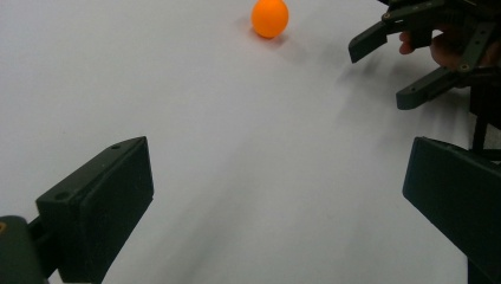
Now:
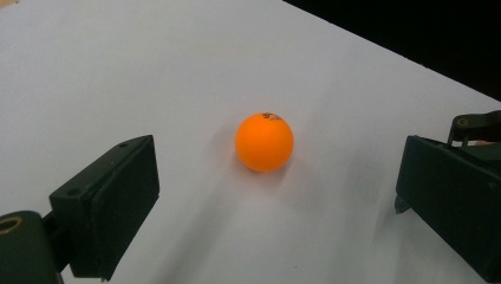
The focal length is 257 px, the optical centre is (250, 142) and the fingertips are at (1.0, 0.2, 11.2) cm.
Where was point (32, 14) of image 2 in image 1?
out of view
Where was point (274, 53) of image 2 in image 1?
out of view
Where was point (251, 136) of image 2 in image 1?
[262, 7]
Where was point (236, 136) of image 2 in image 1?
[252, 12]
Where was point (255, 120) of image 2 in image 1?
out of view
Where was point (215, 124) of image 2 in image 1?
[238, 15]
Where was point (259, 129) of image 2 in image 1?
[267, 3]
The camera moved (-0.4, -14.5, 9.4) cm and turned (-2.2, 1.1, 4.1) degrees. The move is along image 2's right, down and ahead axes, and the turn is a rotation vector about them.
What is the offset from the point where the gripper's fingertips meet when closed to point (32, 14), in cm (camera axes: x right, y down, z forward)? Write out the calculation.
Match in image 1: out of view, so can't triangulate
Estimated depth ≈ 22.3 cm
Right of the camera ≈ -19.1 cm
Down from the camera ≈ -11.1 cm
Offset = (right, down, depth) − fingertips = (-19.1, -11.1, 22.3) − (1.0, 0.2, 11.2) = (-20.1, -11.3, 11.1) cm
Would closing now pinch that exact spot? no
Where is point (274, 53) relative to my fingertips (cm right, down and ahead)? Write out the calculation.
Match in image 1: out of view, so can't triangulate
Estimated depth ≈ 25.7 cm
Right of the camera = (x − centre x) × depth ÷ focal length = (274 − 250) × 25.7 ÷ 257 = 2.4 cm
Down from the camera = (y − centre y) × depth ÷ focal length = (53 − 142) × 25.7 ÷ 257 = -8.9 cm
Offset = (right, down, depth) − fingertips = (2.4, -8.9, 25.7) − (1.0, 0.2, 11.2) = (1.4, -9.1, 14.5) cm
Would closing now pinch that exact spot? no
